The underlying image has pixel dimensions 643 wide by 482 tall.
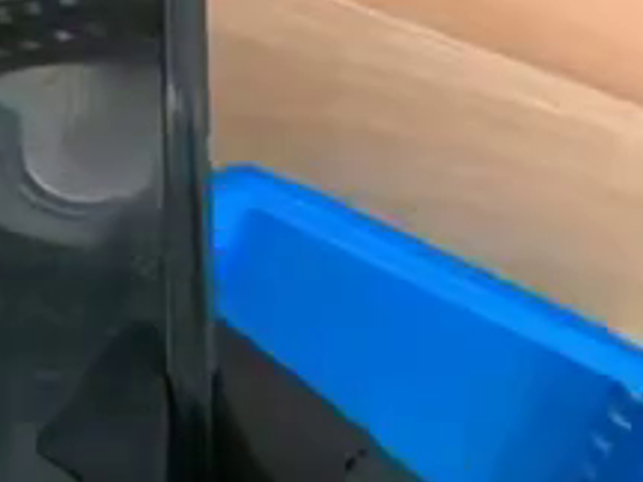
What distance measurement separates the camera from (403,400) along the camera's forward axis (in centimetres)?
29.0

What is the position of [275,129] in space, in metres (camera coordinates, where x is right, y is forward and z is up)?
(-0.014, 0.283, 0.032)

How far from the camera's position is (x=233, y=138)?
28.4 centimetres

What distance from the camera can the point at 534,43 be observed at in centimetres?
27.4

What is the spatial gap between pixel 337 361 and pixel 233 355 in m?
0.197

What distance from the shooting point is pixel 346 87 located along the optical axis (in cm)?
27.9

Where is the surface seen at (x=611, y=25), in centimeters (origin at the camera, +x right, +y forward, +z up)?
(7.3, 27.2, 5.7)

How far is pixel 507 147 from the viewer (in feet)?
0.925

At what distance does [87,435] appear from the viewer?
0.237ft

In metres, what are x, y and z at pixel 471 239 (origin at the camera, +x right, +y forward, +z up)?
(0.040, 0.289, 0.001)

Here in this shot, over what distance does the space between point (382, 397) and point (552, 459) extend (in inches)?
1.85

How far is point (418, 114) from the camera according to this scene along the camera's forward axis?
28.1 cm

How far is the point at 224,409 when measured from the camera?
80 mm

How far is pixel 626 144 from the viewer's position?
0.923 ft
